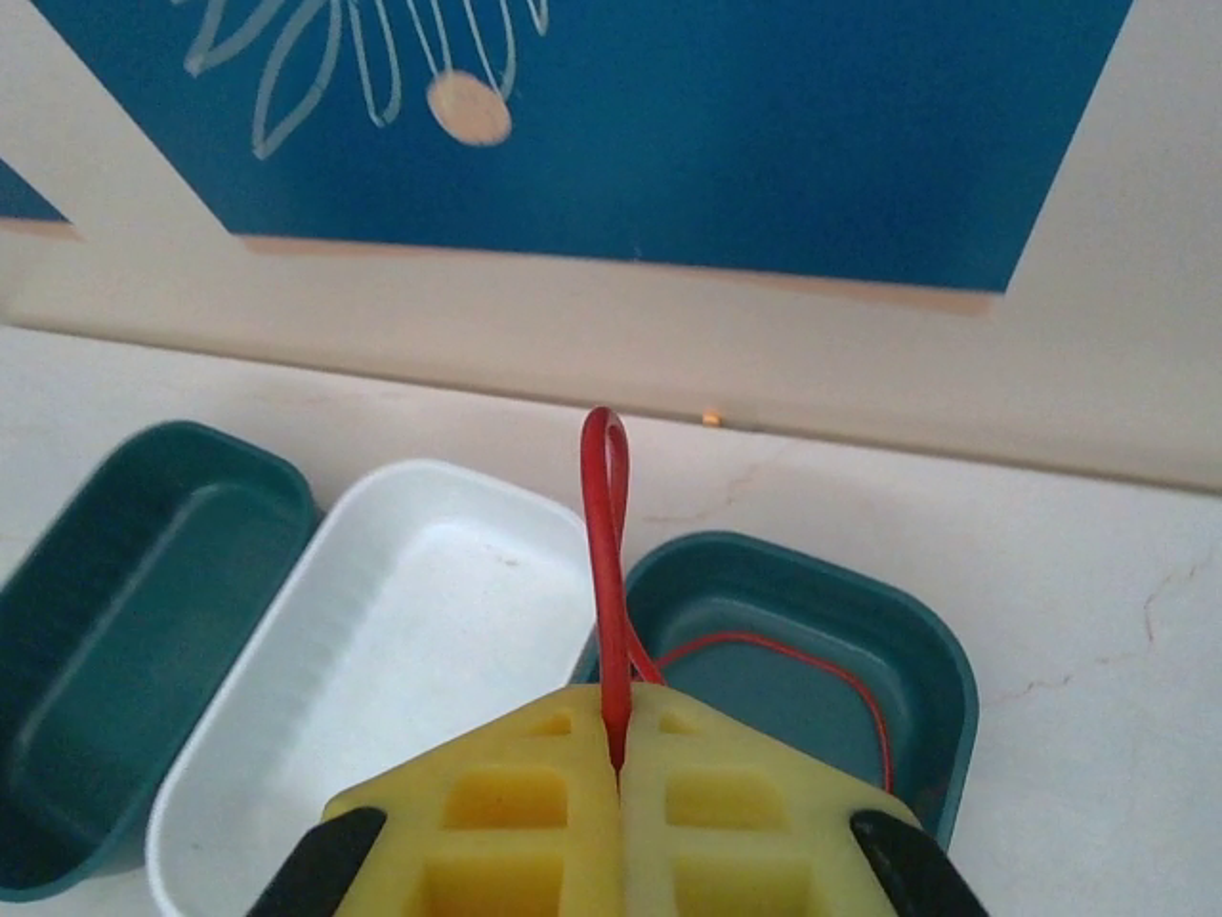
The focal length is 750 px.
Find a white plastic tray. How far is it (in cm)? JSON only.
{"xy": [434, 610], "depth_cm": 44.0}
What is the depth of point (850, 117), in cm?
26.9
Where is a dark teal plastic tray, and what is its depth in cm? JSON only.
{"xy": [134, 606], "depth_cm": 47.8}
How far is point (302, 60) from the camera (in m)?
0.31
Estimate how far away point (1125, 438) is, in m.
0.39
